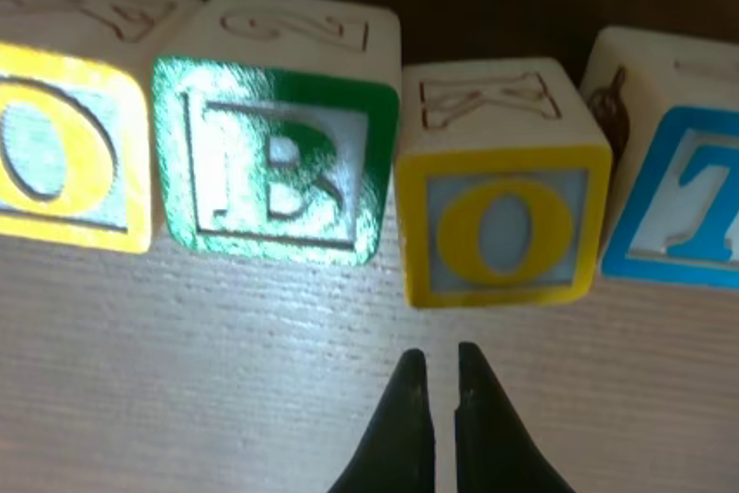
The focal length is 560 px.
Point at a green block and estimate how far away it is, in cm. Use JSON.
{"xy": [276, 137], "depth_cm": 7.2}
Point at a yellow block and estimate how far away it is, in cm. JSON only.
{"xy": [37, 78], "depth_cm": 6.6}
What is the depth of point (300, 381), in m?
0.15
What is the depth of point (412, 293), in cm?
8.6
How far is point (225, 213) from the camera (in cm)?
7.8
